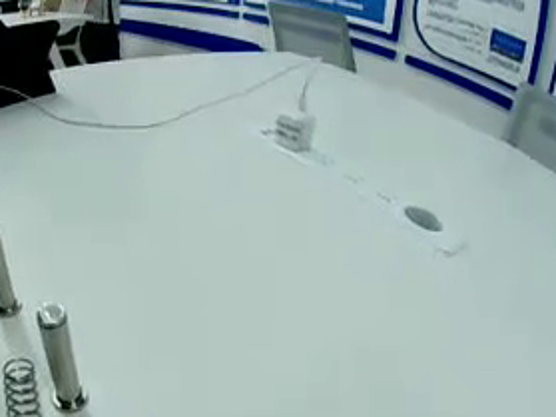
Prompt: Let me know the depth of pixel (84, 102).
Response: 532 millimeters

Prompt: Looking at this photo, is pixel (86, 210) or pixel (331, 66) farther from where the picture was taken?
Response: Pixel (331, 66)

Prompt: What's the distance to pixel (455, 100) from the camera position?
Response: 1968 millimeters

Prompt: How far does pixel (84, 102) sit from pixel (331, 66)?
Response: 718 millimeters

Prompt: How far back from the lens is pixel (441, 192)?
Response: 464 millimeters

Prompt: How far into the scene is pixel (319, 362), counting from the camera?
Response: 217 millimeters

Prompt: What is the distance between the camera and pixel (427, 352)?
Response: 240 millimeters

